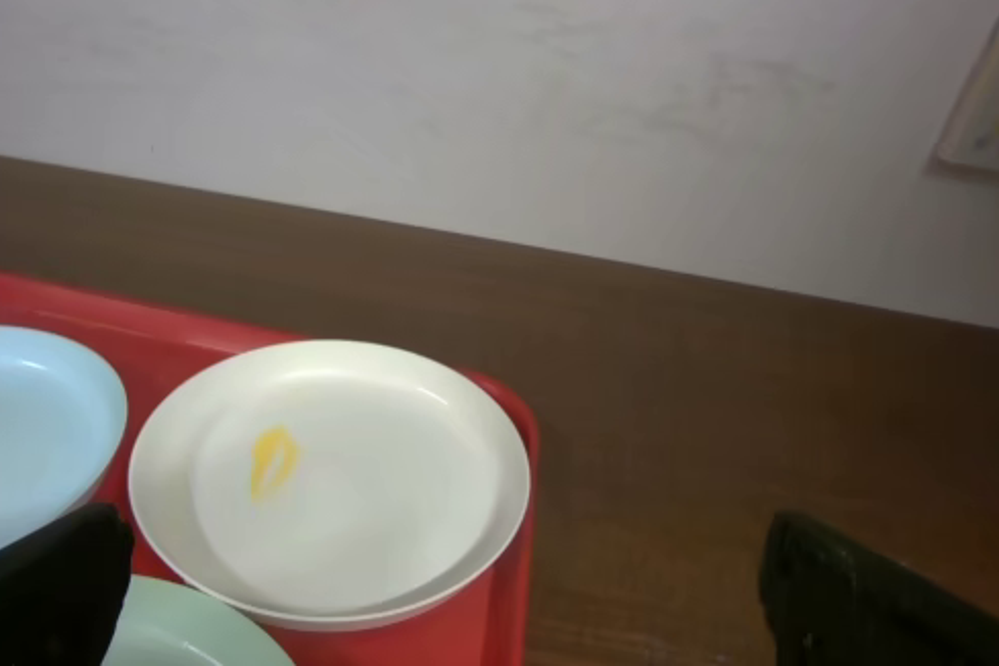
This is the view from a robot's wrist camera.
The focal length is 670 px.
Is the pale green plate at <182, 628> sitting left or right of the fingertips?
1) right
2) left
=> 2)
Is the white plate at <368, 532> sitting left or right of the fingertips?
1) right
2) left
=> 2)
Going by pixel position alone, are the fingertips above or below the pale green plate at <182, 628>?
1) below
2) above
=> 2)
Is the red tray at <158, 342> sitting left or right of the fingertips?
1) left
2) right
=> 1)
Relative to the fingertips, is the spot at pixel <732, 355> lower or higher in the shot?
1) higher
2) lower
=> 1)
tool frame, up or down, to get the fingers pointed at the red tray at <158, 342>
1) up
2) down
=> 2)
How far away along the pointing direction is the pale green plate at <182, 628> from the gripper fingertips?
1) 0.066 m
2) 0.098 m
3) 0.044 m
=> 2)
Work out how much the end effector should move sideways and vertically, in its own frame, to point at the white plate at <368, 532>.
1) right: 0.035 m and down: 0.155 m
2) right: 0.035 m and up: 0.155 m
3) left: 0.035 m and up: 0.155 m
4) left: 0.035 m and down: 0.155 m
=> 4)
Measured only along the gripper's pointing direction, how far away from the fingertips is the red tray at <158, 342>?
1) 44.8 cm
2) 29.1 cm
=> 2)
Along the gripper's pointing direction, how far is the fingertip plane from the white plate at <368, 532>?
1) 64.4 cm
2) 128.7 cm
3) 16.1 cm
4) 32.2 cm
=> 3)
